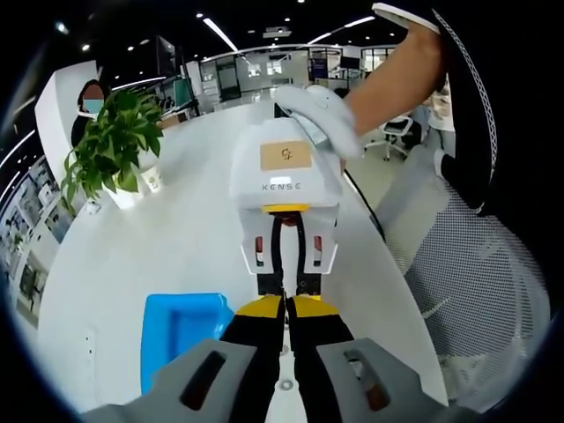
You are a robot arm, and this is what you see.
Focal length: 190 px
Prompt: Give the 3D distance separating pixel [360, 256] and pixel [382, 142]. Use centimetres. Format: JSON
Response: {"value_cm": 219}

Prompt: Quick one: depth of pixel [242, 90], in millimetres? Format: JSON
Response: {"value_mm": 4419}

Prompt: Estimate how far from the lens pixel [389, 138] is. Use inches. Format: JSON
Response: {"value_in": 75}

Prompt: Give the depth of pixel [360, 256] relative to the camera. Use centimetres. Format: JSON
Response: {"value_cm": 27}

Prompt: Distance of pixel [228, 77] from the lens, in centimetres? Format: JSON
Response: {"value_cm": 409}

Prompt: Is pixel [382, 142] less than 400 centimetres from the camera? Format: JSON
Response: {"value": true}

